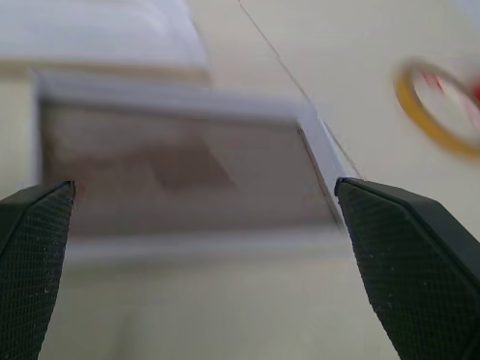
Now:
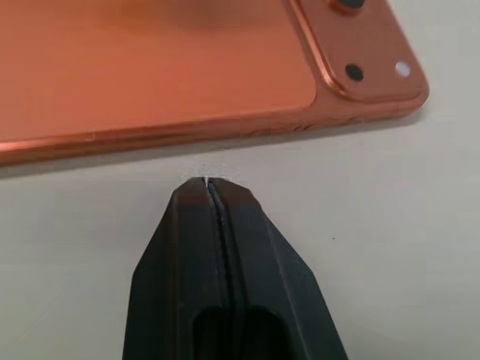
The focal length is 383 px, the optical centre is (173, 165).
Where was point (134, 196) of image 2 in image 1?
out of view
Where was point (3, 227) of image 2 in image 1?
out of view
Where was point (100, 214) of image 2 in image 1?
out of view
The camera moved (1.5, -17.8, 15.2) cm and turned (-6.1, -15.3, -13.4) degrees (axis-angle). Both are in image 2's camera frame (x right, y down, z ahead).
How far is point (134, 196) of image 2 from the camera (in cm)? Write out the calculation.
In image 1: out of view, so can't triangulate
Depth by eye: about 9.9 cm
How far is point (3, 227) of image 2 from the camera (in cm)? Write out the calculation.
In image 1: out of view, so can't triangulate
Depth by eye: about 9.0 cm
